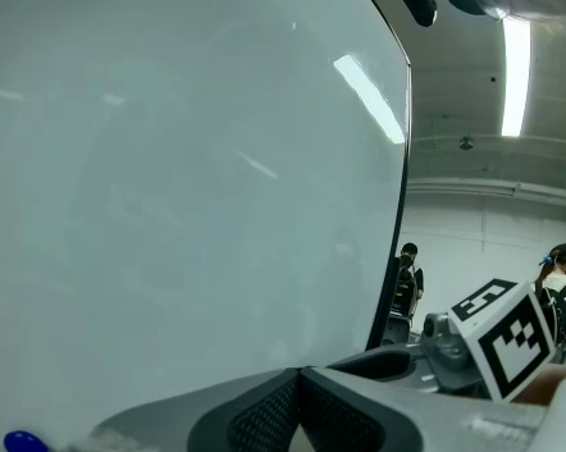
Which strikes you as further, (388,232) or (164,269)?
(388,232)

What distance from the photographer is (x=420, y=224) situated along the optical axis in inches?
120.08

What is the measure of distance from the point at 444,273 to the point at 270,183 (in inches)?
142.57

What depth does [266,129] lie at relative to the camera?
15.3 cm

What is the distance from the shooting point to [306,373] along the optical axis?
0.260 ft

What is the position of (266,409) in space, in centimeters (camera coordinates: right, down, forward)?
(-0.8, 7.5, 5.8)

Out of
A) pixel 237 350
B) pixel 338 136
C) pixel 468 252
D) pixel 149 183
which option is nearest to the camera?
pixel 149 183

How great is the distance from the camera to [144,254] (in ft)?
0.32

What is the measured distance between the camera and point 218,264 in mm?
126

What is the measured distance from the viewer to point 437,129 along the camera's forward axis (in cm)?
246.2

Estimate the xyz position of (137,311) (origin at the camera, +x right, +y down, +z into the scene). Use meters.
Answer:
(-0.085, 0.046, 0.090)

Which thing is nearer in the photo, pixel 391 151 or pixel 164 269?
pixel 164 269

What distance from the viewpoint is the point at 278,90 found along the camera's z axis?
0.16 m

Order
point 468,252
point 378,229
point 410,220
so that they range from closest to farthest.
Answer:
point 378,229 → point 468,252 → point 410,220

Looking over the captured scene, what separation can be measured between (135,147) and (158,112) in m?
0.03

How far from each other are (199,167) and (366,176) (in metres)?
0.21

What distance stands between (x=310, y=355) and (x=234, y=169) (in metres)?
0.20

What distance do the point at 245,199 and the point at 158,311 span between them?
0.311 ft

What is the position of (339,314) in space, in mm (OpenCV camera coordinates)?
(71, 108, 216)

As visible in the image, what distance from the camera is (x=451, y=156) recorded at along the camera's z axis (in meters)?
2.58

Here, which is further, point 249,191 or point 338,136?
point 338,136

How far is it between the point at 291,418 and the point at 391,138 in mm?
391

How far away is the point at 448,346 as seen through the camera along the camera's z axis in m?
0.11
